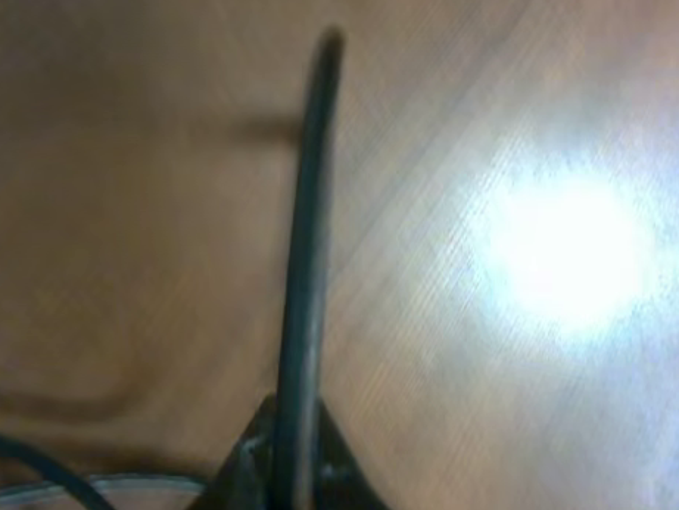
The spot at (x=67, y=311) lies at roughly 167 mm from the camera.
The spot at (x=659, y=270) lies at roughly 263 mm from the camera.
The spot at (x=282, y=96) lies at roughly 203 mm from the camera.
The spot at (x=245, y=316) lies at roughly 189 mm from the camera.
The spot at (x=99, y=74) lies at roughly 179 mm from the camera.
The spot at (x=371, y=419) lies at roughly 202 mm from the camera.
